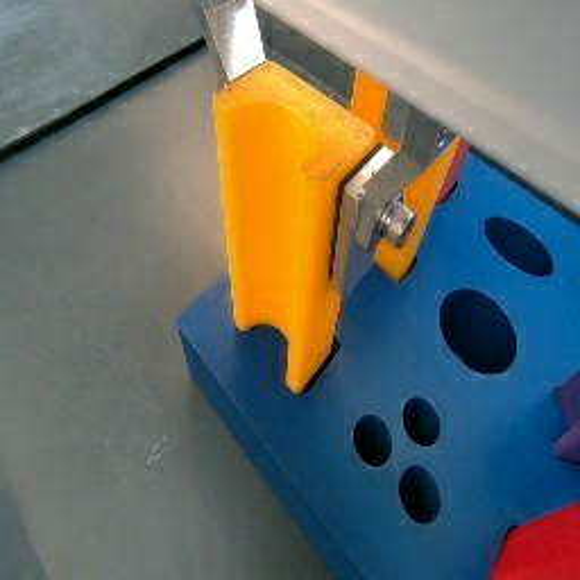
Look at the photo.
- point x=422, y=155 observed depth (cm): 10.2
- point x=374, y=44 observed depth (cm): 7.4
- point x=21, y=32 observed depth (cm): 32.3
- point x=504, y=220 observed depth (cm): 24.3
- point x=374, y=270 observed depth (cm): 21.5
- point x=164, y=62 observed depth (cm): 39.5
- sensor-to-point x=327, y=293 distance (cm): 14.6
